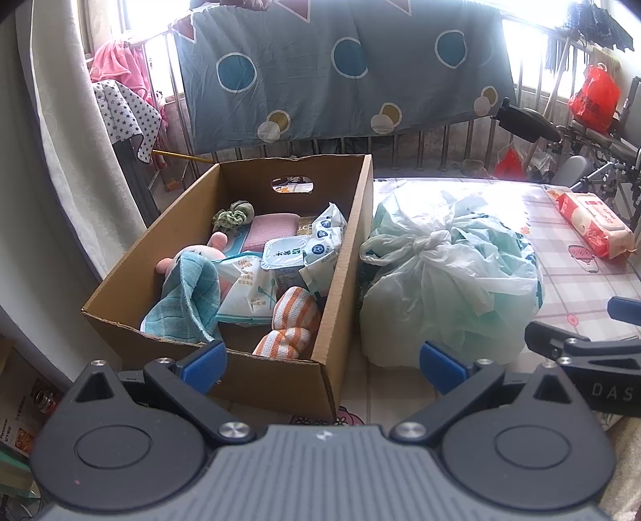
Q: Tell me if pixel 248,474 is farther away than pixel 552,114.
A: no
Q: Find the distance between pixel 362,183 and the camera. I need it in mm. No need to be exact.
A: 394 mm
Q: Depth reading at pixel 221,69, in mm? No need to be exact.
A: 1211 mm
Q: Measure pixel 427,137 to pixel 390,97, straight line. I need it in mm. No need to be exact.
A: 335 mm
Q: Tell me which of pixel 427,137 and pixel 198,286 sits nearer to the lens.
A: pixel 198,286
